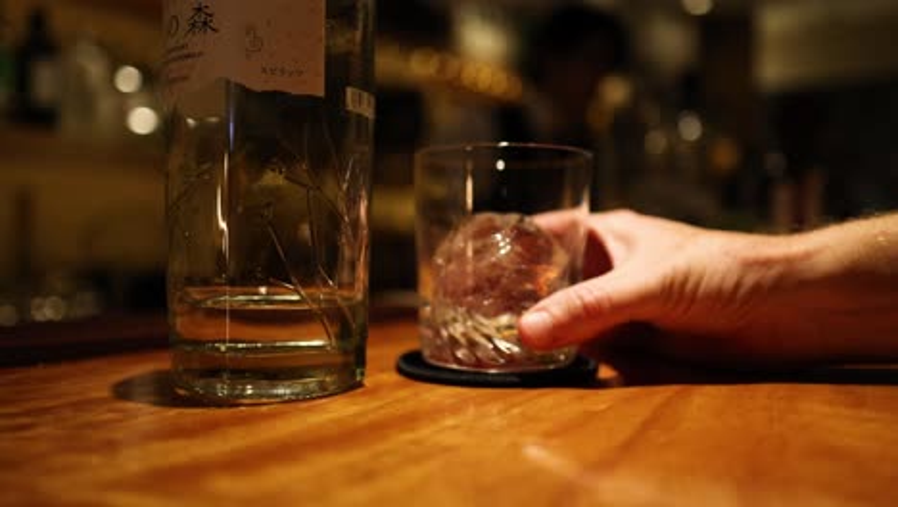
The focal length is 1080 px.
the depth at the black coaster seen at 497,379?

About 18.4 in

Let's figure out how wide the glass tumbler is.

About 3.2 in

Estimate the distance from the camera to the glass base seen at 261,375.

About 17.0 in

What is the true length of the black coaster seen at 497,379, not its size in pixels?

About 3.5 in

What does the glass base seen at 261,375 measure lengthwise?

About 3.0 in

Need the glass rim's length.

About 3.3 in

Camera-to-glass tumbler range?

About 20.3 in

